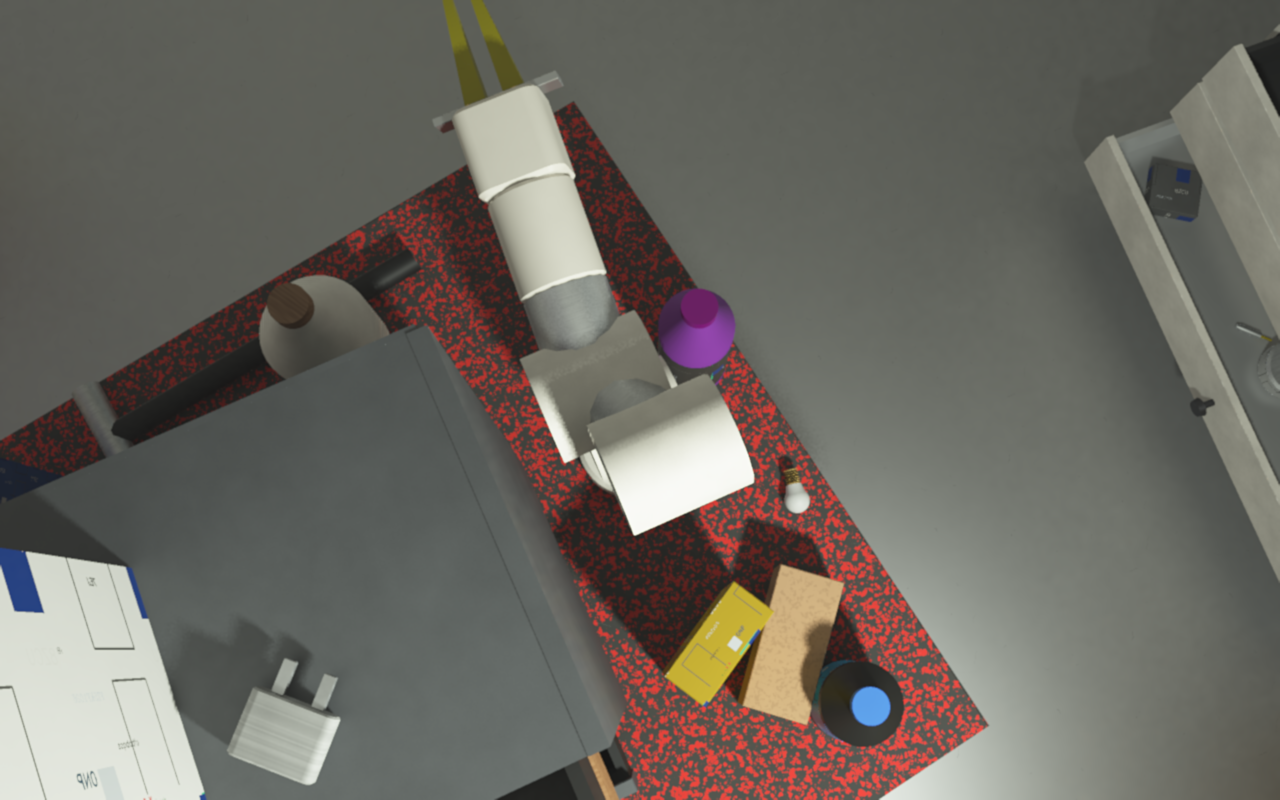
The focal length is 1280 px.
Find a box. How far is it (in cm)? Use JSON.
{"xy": [717, 643], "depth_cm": 100.0}
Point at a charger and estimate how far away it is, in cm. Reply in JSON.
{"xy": [286, 728], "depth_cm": 63.6}
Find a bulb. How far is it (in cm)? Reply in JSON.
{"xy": [795, 492], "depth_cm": 117.5}
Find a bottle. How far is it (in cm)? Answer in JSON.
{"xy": [696, 335], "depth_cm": 104.8}
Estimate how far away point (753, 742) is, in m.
1.15
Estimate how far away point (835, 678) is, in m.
1.06
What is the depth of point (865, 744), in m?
1.05
